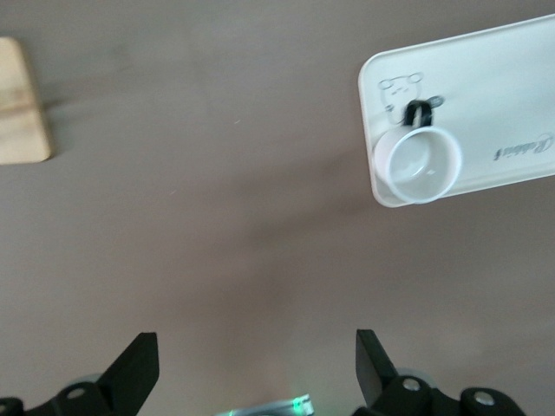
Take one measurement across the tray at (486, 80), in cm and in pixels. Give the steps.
True span: about 22.4 cm
Edges: (450, 38), (481, 189)
Span in the image = sqrt((481 - 450)^2 + (189 - 38)^2) = 154 px
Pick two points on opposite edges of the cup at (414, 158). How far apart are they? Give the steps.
True span: about 9.4 cm
Edges: (385, 183), (447, 131)
Span in the image = sqrt((447 - 385)^2 + (183 - 131)^2) = 81 px
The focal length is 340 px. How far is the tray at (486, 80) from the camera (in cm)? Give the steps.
Depth = focal length * true span / span in the image = 340 * 22.4 / 154 = 49.5 cm
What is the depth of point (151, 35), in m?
0.441
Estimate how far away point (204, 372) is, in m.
0.611
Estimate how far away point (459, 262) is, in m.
0.553
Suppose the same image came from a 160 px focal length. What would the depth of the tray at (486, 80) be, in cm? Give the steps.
Depth = focal length * true span / span in the image = 160 * 22.4 / 154 = 23.3 cm
